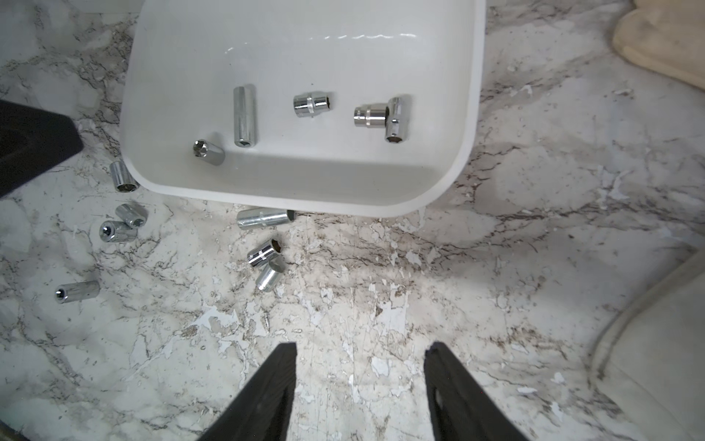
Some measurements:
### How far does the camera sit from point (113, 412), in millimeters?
241 millimeters

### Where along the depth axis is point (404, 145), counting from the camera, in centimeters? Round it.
20 centimeters

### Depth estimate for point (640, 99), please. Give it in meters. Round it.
0.17 meters

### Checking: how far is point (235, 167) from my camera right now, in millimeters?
233 millimeters

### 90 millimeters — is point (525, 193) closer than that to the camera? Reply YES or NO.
NO

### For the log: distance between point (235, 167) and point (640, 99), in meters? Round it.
0.32 meters

